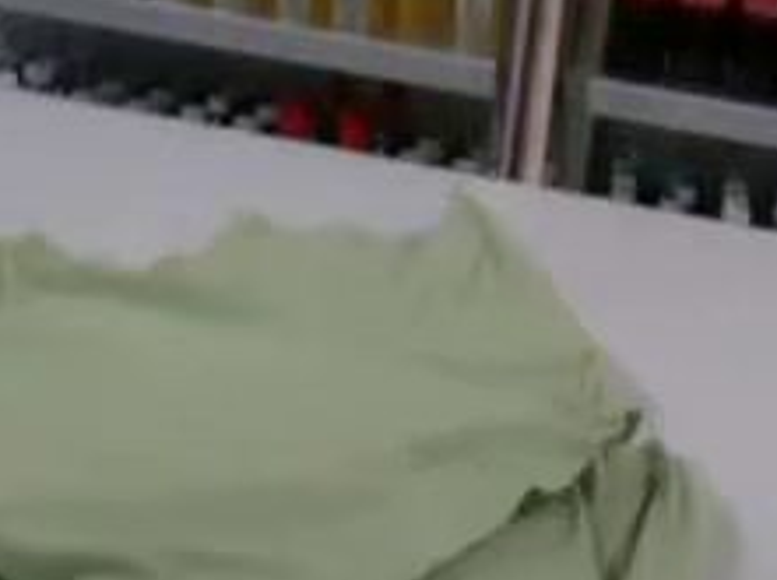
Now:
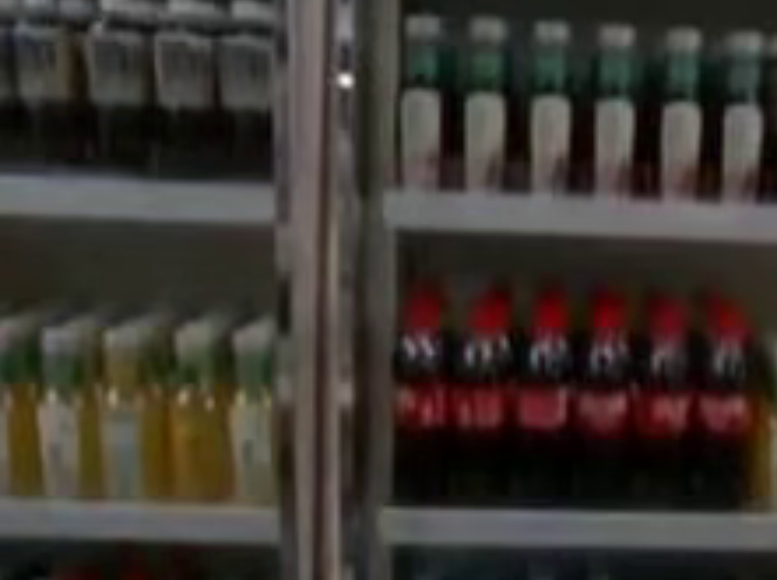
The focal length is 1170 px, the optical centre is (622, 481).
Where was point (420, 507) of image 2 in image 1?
[629, 83]
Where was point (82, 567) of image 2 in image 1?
[303, 98]
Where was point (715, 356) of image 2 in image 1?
out of view
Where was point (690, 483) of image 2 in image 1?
out of view
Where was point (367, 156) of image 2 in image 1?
out of view
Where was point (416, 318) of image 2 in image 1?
out of view
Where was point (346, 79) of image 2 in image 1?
out of view
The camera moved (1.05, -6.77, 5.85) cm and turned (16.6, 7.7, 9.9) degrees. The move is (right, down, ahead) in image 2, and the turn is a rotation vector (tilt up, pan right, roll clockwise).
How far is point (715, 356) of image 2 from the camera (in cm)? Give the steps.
In image 1: out of view, so can't triangulate
Depth ≈ 134.1 cm
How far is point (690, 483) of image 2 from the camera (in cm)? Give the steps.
In image 1: out of view, so can't triangulate
Depth ≈ 137.5 cm
